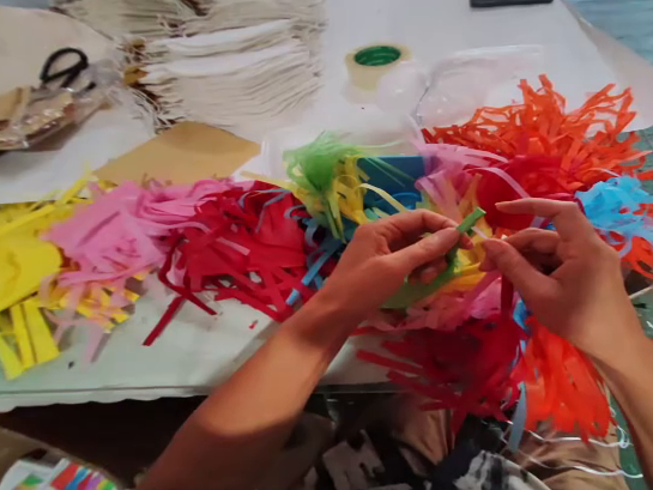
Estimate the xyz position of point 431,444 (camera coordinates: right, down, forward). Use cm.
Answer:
(15.1, 37.0, 53.0)

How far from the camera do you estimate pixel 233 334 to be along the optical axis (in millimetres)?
428

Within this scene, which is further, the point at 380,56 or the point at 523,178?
the point at 380,56

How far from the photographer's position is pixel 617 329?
211mm

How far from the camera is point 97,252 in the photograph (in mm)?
506

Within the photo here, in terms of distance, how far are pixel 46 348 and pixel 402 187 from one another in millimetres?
454

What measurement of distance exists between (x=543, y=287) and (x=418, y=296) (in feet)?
0.394

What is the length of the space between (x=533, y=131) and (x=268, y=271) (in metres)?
0.404

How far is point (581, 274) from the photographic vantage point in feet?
0.703

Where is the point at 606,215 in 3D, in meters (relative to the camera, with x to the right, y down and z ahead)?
(0.276, -0.038, 0.323)

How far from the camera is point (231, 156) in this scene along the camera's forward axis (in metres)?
0.575

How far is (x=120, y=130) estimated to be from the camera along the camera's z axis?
74.0cm

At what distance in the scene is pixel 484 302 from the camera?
33.5 cm

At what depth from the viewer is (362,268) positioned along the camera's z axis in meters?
0.268

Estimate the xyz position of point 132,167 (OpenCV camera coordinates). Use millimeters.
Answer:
(-272, -151, 610)

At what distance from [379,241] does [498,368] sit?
0.175 metres

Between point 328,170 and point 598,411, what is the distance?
37.9 cm

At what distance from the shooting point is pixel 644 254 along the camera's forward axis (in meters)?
0.317

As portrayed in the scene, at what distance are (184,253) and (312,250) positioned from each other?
149 millimetres
